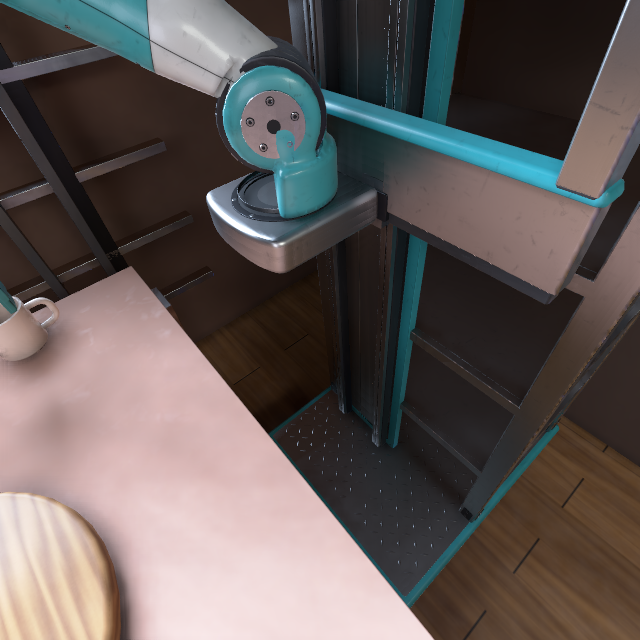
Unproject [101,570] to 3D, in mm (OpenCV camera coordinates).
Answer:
(-228, 262, 401)

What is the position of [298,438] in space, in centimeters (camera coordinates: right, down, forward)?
(-6.3, 34.9, 113.2)

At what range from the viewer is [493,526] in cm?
106.0

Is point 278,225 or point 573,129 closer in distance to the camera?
point 278,225

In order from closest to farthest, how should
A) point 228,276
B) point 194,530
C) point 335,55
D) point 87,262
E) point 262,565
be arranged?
point 262,565, point 194,530, point 335,55, point 87,262, point 228,276

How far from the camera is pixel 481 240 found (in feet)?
1.32

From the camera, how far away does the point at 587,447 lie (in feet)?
3.89

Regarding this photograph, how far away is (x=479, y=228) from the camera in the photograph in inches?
15.59

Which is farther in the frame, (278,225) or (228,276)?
(228,276)

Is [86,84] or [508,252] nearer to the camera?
[508,252]

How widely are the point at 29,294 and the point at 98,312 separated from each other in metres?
0.44

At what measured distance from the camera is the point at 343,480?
1.04m

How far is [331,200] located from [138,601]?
0.49 metres

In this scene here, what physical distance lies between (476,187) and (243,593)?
1.564 ft

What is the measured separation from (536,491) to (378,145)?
3.662 feet

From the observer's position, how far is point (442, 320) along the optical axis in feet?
2.37

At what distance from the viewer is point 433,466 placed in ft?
3.43

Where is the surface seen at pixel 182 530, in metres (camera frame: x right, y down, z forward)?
(-0.160, 0.246, 0.448)

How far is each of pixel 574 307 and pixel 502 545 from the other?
0.70 m

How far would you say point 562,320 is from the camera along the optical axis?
698mm

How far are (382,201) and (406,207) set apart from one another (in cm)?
3.7

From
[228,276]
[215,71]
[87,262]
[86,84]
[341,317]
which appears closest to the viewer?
[215,71]

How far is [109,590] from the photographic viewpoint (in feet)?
1.28
